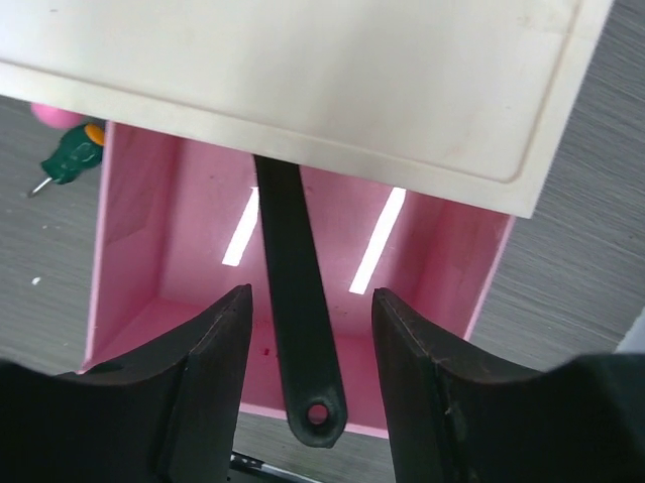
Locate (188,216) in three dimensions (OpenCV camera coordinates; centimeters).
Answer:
(-7.2, -1.4, 21.2)

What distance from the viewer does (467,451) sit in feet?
0.198

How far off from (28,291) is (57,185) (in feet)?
0.381

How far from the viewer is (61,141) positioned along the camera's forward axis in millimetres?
329

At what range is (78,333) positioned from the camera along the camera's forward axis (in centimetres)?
40.1

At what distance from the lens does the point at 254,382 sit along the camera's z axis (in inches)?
6.98

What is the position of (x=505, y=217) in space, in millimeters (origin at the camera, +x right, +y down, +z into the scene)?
(68, -9, 148)

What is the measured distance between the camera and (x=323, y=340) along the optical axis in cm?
16.0

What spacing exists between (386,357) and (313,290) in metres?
0.056

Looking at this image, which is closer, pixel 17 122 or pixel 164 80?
pixel 164 80

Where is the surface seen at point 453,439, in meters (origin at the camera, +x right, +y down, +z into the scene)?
(0.020, 0.031, 0.061)

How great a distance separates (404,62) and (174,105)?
0.075 meters

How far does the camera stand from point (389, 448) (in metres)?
0.454

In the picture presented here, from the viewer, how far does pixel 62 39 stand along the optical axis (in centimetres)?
12.1

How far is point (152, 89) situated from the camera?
125 mm

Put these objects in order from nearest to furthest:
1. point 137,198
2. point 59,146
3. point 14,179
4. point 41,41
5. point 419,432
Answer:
point 419,432 < point 41,41 < point 137,198 < point 59,146 < point 14,179

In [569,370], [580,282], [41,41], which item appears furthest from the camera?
[580,282]

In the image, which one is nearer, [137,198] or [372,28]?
[372,28]

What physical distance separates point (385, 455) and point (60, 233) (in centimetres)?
42.2

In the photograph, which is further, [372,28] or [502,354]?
[502,354]

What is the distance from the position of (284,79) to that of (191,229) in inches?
4.51

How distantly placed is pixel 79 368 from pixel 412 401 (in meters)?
0.440

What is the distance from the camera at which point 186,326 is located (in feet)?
0.328
